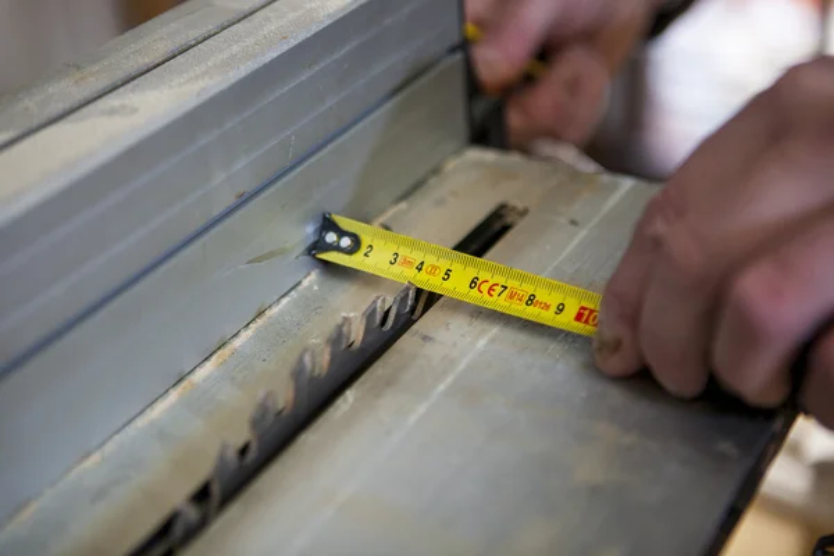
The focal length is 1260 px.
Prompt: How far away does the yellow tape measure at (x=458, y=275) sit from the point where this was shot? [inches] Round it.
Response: about 17in

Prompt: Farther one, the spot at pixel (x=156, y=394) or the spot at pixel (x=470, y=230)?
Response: the spot at pixel (x=470, y=230)

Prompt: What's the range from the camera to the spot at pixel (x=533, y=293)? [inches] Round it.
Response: about 17in

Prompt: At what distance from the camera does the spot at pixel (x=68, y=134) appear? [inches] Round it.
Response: about 15in

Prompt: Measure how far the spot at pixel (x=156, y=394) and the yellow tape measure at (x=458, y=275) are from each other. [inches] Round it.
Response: about 4in

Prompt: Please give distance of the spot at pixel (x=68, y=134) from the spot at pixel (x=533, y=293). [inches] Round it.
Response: about 6in

